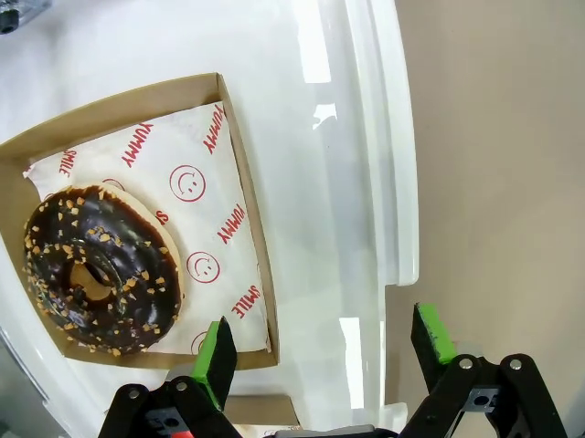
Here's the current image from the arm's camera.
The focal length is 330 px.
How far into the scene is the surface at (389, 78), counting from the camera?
In this image, the depth of the surface at (389, 78) is roughly 11.0 cm.
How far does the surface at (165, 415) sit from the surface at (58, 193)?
Measured point to point, the surface at (58, 193) and the surface at (165, 415) are 11.0 cm apart.
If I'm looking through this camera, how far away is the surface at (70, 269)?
From the lens, the surface at (70, 269) is about 14.0 cm away.
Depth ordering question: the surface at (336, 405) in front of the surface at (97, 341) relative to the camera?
Nope.
